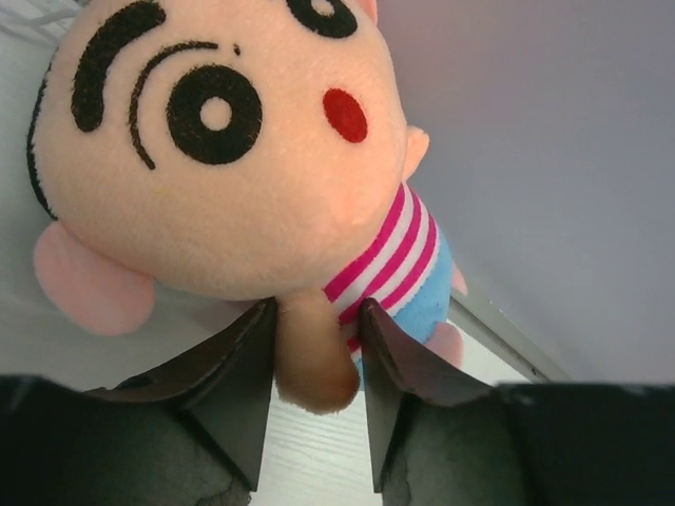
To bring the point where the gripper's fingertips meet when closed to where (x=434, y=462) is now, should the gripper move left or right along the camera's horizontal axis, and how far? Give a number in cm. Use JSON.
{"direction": "right", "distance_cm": 1.8}

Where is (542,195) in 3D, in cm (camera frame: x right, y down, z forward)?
(10.6, -3.2, 21.2)

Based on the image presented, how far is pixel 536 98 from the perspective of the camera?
0.162m

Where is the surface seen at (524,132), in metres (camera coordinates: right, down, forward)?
(0.082, -0.055, 0.179)

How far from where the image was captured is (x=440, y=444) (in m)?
0.049

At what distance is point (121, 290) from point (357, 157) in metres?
0.072

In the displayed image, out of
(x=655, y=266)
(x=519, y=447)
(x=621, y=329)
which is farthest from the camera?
(x=621, y=329)

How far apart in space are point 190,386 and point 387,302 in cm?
8.0

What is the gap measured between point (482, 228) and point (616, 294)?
10.9 centimetres

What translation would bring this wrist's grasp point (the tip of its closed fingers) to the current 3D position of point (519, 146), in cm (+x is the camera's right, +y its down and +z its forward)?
(8.9, -6.8, 3.8)

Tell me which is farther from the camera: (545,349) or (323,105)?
(545,349)

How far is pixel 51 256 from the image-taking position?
107 millimetres

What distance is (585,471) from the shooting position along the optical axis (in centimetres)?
3.0

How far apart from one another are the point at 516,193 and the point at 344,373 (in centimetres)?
14.7

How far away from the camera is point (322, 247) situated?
0.353 feet

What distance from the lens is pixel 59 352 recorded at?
13.8cm

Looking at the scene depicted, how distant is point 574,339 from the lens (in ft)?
1.207

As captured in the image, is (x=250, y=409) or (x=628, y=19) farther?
(x=628, y=19)

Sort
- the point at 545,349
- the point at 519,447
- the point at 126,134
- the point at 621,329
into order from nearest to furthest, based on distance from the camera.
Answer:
the point at 519,447, the point at 126,134, the point at 621,329, the point at 545,349

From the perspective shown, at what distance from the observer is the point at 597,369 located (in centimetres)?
41.7

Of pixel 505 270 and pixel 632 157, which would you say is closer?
pixel 632 157

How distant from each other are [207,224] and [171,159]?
17 mm

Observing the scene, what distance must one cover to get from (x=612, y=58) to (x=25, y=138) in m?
0.199

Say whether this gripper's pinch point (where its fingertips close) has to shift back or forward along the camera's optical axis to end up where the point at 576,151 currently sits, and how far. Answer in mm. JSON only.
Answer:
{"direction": "forward", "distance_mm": 30}

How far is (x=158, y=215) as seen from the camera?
0.324 ft

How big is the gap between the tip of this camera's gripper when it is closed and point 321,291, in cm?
2.3

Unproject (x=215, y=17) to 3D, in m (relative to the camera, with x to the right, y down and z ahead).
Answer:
(-0.028, -0.056, 0.095)
